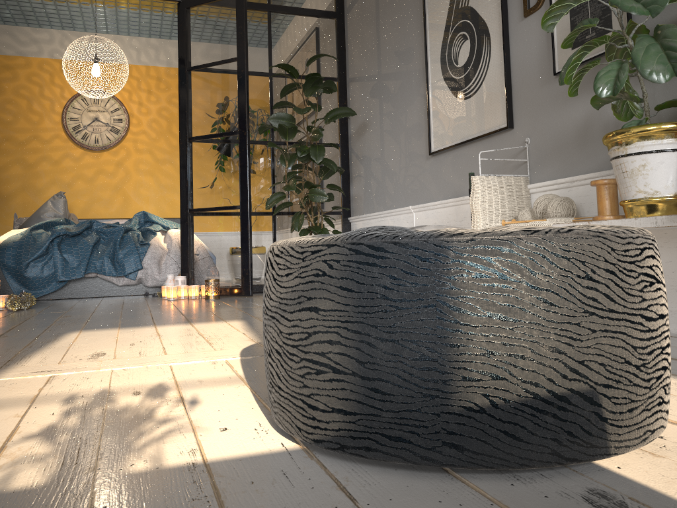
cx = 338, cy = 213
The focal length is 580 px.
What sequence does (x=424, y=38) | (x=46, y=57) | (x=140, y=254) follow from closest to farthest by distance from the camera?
(x=424, y=38)
(x=140, y=254)
(x=46, y=57)

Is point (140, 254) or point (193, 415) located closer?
point (193, 415)

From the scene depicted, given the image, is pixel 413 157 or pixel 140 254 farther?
pixel 140 254

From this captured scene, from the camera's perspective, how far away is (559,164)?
2555 millimetres

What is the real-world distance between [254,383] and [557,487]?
836 mm

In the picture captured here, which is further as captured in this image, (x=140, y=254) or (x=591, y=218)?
(x=140, y=254)

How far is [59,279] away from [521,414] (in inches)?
174

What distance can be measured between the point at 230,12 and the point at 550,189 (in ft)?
9.49

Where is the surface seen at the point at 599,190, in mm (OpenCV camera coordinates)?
(888, -79, 1987)

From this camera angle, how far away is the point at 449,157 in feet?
11.3

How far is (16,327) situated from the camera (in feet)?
9.20

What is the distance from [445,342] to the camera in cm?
78

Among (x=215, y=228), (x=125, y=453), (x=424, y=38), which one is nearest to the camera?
(x=125, y=453)

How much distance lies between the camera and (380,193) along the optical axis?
4.38 m

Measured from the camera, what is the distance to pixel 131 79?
7014mm

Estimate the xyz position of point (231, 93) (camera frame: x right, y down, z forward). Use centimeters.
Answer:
(-80, -90, 438)

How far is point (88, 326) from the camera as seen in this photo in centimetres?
274

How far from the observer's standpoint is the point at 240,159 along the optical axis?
430 centimetres

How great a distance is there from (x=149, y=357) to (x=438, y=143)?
223 centimetres

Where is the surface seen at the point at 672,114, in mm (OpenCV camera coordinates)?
(1154, -345, 2024)

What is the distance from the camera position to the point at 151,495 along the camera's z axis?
77 centimetres

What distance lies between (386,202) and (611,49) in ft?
7.64

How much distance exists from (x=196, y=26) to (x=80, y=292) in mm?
2303
